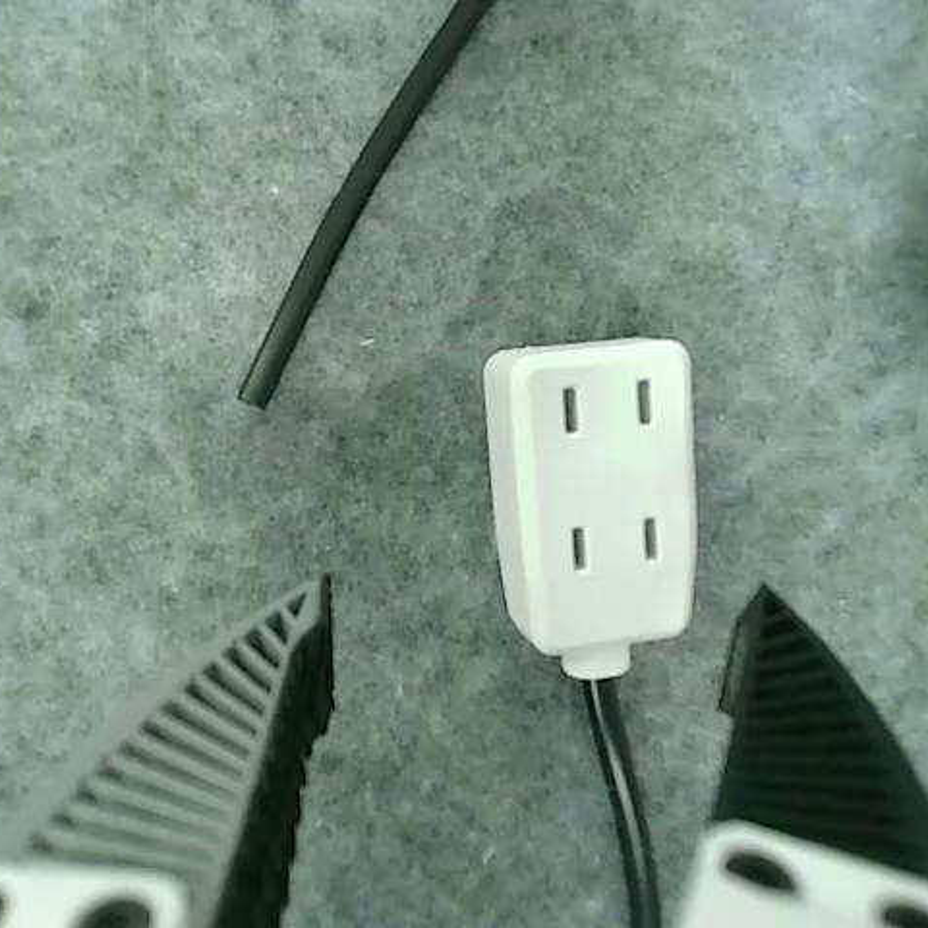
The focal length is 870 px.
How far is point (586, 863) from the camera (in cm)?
15.6
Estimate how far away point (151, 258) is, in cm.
14.7
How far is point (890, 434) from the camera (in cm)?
16.8
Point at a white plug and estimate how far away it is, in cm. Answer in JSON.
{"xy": [586, 420], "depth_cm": 13.3}
